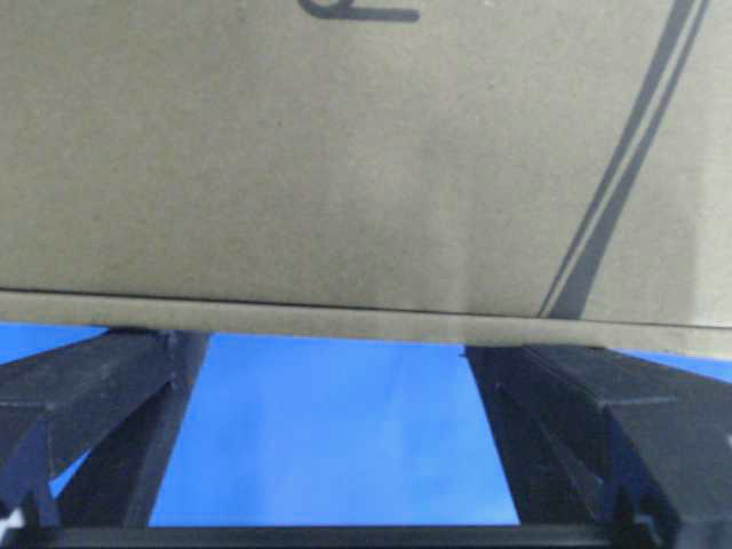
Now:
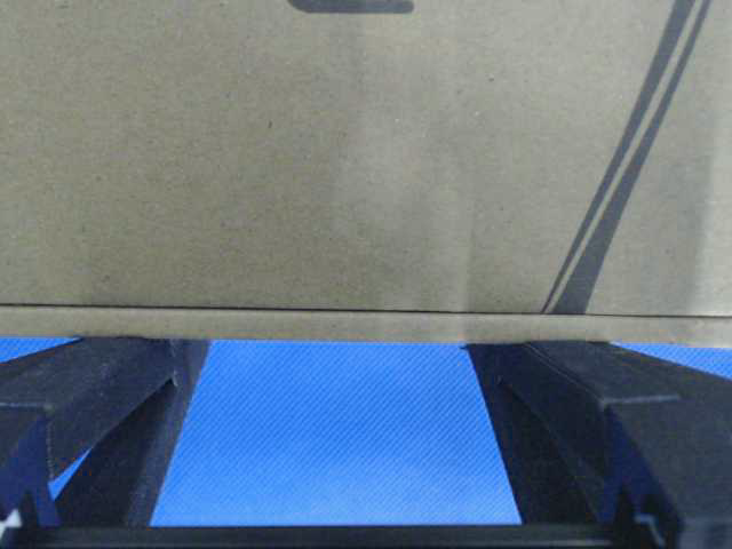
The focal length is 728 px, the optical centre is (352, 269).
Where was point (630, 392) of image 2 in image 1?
on the gripper
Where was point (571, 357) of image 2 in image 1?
on the gripper
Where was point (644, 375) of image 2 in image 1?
on the gripper
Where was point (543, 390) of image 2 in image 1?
on the gripper
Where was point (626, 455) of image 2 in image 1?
on the gripper
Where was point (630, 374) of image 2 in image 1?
on the gripper
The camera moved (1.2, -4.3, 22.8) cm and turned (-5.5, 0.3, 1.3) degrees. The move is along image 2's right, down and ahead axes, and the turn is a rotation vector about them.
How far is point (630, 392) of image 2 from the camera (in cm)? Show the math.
Same point in image 1: it moves with the camera, so can't triangulate
Depth ≈ 9.1 cm
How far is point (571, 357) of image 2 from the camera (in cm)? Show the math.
Same point in image 1: it moves with the camera, so can't triangulate
Depth ≈ 10.5 cm
